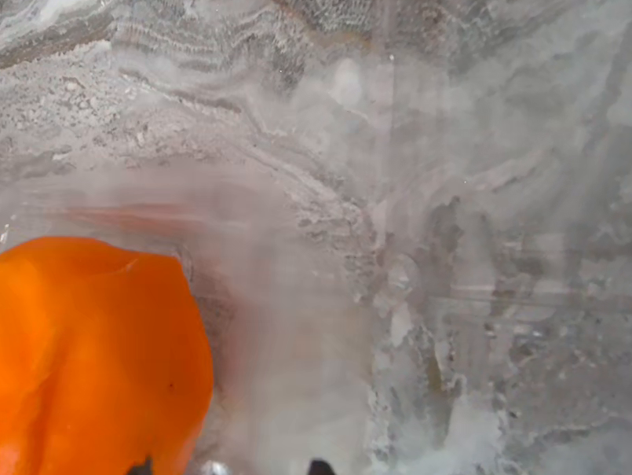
Pixel <459, 359> appears at a camera distance of 0.168 m.
The depth of pixel <373, 437> is 0.173 m.
The camera's distance to pixel <279, 453> comes out to 0.180 m.
From the lens, pixel <283, 306> is about 0.182 m away.
